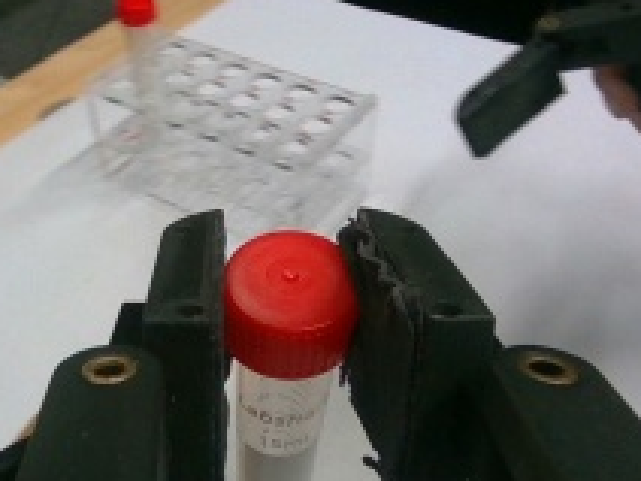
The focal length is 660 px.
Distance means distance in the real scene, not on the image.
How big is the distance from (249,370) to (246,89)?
31.1 centimetres

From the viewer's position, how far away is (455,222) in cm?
41.1

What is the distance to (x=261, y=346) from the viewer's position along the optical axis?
8.9 centimetres

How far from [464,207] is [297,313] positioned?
1.127 feet

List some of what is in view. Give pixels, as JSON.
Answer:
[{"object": "clear plastic rack", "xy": [237, 134]}]

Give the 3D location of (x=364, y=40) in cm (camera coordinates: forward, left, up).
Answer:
(57.1, -3.5, 17.0)

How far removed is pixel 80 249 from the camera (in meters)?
0.377

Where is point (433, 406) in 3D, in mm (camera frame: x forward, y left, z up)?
(78, -13, -19)

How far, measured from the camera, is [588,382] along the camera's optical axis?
0.073 meters

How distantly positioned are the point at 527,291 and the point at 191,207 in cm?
19.8

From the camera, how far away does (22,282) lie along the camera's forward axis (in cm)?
35.6

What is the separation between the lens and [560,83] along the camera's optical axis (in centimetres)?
25.2

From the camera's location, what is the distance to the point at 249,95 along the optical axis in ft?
1.249

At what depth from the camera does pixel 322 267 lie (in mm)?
97

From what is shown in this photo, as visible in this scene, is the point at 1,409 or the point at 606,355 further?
the point at 606,355

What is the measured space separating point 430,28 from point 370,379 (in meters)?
0.544

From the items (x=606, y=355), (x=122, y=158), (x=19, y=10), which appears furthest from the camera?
(x=19, y=10)

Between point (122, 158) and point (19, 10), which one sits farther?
point (19, 10)
